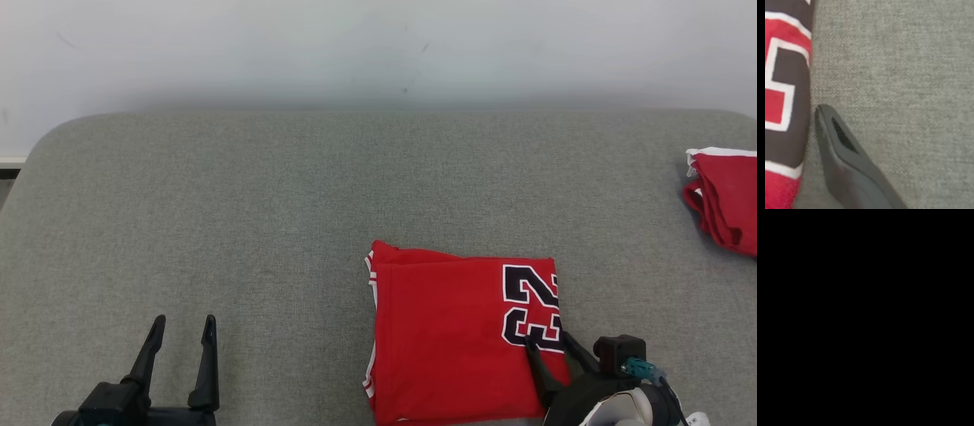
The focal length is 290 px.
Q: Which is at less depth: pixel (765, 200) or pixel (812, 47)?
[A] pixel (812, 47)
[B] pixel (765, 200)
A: [B] pixel (765, 200)
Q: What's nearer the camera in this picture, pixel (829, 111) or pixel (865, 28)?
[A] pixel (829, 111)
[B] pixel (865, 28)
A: [A] pixel (829, 111)
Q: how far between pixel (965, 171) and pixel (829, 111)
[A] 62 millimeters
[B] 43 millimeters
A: [B] 43 millimeters
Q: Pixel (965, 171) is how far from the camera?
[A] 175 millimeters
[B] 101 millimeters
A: [B] 101 millimeters
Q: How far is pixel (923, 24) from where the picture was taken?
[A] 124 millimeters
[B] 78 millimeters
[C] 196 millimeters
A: [A] 124 millimeters
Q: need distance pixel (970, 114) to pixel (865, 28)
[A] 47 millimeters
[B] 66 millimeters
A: [A] 47 millimeters
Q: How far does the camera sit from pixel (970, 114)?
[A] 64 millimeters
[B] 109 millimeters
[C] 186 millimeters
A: [B] 109 millimeters
